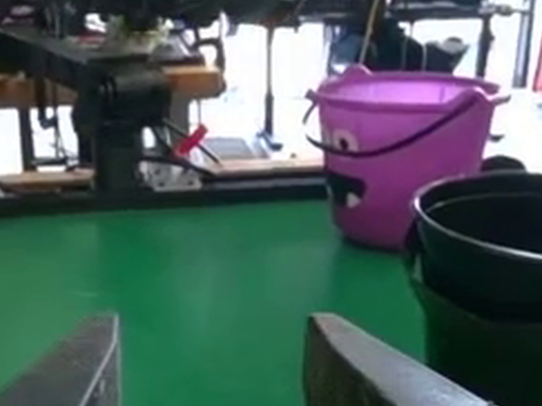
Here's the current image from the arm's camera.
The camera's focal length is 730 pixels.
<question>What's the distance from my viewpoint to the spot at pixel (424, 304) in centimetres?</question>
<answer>39.2cm</answer>
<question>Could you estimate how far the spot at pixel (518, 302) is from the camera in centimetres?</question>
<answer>34.5cm</answer>
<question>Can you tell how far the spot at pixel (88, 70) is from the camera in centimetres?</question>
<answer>70.8cm</answer>
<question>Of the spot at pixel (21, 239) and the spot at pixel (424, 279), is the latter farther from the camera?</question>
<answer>nope</answer>
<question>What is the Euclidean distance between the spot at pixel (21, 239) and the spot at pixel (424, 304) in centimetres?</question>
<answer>45.5cm</answer>
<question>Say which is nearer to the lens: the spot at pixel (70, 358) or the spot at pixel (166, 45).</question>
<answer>the spot at pixel (70, 358)</answer>
